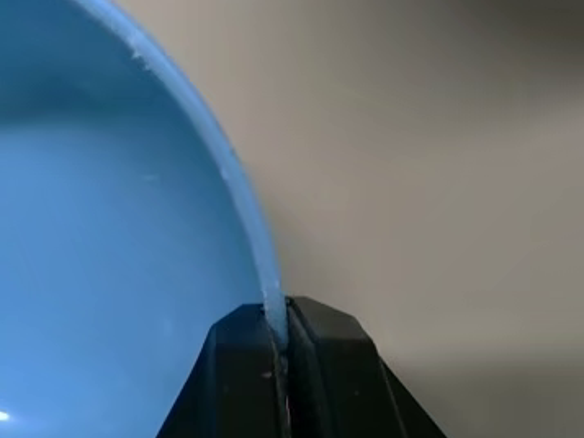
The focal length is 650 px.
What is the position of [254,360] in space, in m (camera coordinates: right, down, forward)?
(-0.004, 0.016, 0.072)

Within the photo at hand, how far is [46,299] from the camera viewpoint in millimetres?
136

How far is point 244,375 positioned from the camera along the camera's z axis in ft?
0.228

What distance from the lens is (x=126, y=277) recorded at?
0.422ft

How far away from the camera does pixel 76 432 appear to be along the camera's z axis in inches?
5.30

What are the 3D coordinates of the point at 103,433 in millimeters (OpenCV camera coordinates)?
(-40, 47, 133)

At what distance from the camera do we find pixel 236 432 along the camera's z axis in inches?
2.49

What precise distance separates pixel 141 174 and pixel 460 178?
0.220 feet

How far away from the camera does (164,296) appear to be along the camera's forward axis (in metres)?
0.126

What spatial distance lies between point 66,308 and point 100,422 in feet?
0.085

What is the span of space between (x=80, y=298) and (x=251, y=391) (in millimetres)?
77

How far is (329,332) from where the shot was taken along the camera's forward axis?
0.080 metres

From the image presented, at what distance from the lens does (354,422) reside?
0.219ft

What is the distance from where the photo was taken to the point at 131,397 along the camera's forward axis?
0.432 feet

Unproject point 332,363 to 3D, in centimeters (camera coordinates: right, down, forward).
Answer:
(0.5, 1.7, 7.3)
